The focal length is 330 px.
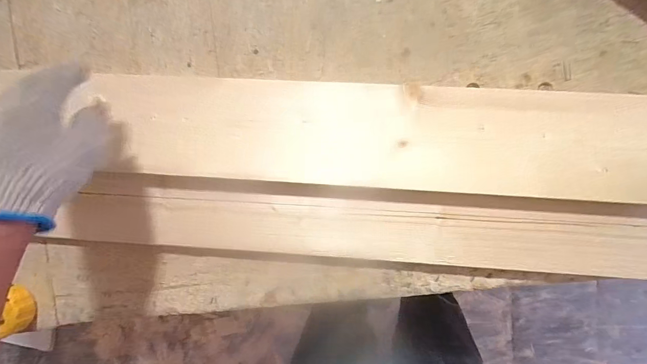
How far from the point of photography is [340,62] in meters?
0.411

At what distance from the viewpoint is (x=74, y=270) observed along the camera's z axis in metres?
0.463

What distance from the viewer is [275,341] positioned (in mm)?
1362

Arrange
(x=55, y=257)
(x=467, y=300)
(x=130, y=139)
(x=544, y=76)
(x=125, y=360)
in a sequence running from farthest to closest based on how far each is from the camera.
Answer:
(x=125, y=360), (x=467, y=300), (x=55, y=257), (x=130, y=139), (x=544, y=76)

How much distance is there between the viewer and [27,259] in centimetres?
44.7

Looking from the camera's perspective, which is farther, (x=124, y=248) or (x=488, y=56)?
(x=124, y=248)

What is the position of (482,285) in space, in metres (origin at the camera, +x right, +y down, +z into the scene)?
(0.194, 0.127, 0.387)

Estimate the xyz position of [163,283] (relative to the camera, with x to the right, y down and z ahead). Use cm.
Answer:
(-21.2, 13.5, 44.4)

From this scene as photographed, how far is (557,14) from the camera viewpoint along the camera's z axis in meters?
0.369

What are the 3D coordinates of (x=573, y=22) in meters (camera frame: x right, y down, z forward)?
(0.291, -0.186, 0.366)

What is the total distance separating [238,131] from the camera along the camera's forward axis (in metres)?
0.410

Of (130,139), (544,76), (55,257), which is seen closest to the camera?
(544,76)

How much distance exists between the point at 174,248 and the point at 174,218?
0.041m

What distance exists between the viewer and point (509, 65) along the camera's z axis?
1.249 ft

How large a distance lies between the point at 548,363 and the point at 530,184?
3.429 feet

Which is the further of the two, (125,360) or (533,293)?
(125,360)

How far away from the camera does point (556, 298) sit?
111.7 cm

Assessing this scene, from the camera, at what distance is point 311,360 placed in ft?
2.172

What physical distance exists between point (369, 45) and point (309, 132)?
132 mm

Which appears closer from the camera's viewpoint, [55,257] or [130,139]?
[130,139]

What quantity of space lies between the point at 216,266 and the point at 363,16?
1.215 feet

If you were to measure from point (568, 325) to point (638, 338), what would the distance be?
19.0 centimetres

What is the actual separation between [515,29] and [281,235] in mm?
379
